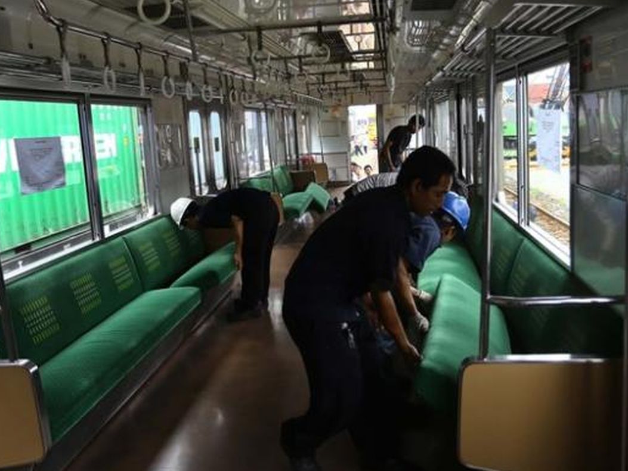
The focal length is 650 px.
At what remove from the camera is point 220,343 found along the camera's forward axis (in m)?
4.95

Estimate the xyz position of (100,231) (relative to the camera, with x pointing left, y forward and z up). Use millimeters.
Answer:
(1604, 4894, 29)

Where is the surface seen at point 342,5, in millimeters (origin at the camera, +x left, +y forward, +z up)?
(-193, 4441, 1578)

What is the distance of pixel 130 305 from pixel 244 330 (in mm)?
1129

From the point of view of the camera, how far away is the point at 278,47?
6133 millimetres

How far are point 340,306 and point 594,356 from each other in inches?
36.7

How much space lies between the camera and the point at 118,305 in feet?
14.8

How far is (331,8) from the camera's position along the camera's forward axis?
4.54 meters

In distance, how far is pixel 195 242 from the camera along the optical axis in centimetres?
636

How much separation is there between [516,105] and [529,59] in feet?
2.40

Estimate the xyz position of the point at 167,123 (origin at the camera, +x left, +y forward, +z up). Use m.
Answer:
(1.43, 6.34, 1.09)

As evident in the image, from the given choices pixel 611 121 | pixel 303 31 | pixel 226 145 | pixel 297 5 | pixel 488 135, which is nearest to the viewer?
pixel 488 135

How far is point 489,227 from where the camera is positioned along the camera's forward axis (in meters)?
2.07

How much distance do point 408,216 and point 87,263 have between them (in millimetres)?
2655

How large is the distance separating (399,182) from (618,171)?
34.3 inches

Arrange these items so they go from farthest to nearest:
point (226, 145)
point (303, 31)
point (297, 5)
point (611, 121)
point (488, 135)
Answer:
point (226, 145)
point (303, 31)
point (297, 5)
point (611, 121)
point (488, 135)

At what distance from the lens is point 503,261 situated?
4.36 meters

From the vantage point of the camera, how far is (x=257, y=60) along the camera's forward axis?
5.23 meters

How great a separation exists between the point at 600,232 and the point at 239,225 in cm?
309

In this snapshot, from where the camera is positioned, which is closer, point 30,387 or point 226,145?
point 30,387

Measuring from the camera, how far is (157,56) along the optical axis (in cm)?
580
